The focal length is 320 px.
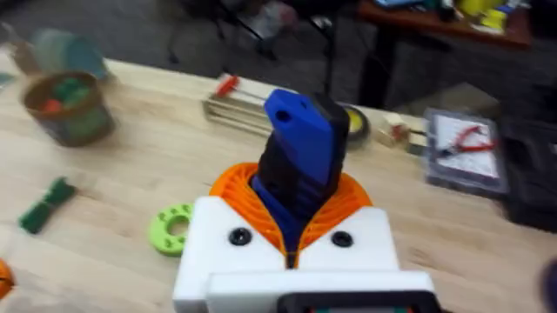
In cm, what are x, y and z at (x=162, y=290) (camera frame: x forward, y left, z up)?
(45.4, 17.1, -19.9)

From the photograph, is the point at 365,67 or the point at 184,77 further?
the point at 365,67

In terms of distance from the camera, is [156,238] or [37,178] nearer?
[156,238]

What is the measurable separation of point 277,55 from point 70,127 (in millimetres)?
2163

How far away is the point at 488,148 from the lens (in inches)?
23.47

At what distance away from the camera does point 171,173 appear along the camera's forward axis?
1.989ft

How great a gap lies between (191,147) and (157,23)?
2.831 metres

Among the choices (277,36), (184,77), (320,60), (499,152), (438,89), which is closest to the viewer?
(499,152)

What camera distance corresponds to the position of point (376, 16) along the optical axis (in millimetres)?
1357

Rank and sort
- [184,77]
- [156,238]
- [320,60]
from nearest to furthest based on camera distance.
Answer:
[156,238]
[184,77]
[320,60]

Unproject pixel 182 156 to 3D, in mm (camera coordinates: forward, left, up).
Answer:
(636, 199, -11)

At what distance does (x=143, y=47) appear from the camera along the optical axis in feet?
8.864

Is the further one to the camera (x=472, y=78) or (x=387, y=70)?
(x=472, y=78)

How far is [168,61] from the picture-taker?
8.349 ft

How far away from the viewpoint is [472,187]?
555 mm

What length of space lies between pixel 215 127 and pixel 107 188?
0.791 feet

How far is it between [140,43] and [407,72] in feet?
7.280

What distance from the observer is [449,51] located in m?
2.591

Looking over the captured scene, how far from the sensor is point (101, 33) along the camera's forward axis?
2.875 meters

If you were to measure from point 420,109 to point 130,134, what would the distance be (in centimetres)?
182.4

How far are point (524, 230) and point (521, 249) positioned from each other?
0.040 m

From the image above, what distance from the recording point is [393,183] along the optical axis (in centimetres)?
58.8

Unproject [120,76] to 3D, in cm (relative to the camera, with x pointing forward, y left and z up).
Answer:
(83.4, 42.4, 19.6)
